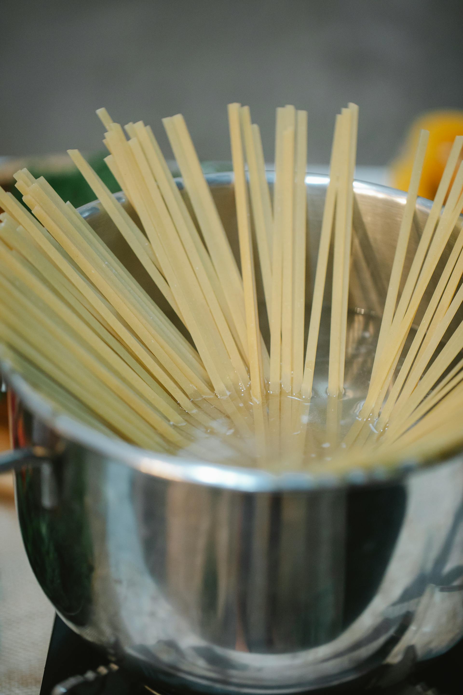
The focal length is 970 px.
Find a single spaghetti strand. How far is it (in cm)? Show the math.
Pixel: (248, 276)
Opposite edges: (234, 103), (262, 451)
Size in the image = sqrt((262 - 234)^2 + (451 - 103)^2) = 349 px
Physical size: about 17.0 cm
Depth = focal length * physical size / size in the image = 970 * 17.0 / 349 = 47.2 cm
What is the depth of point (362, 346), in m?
0.51
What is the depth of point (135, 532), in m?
0.33
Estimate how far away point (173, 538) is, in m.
0.33
